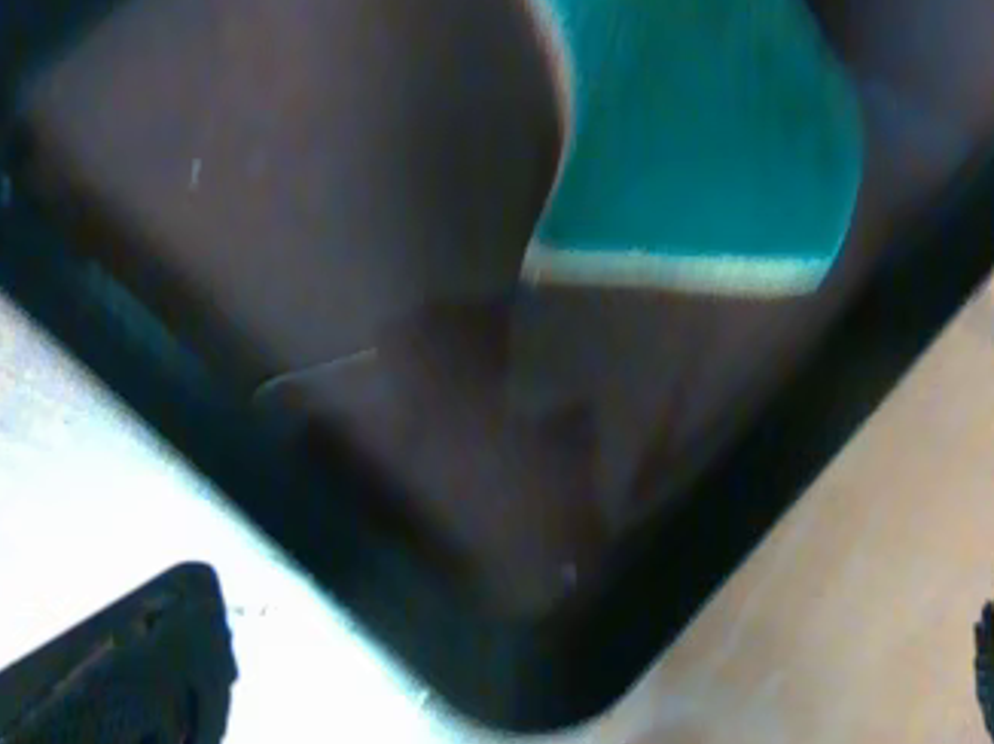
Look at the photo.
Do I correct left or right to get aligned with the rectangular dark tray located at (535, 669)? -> left
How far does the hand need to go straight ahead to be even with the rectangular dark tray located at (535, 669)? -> 8.5 cm
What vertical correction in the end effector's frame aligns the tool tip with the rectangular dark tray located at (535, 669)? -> 10.1 cm down
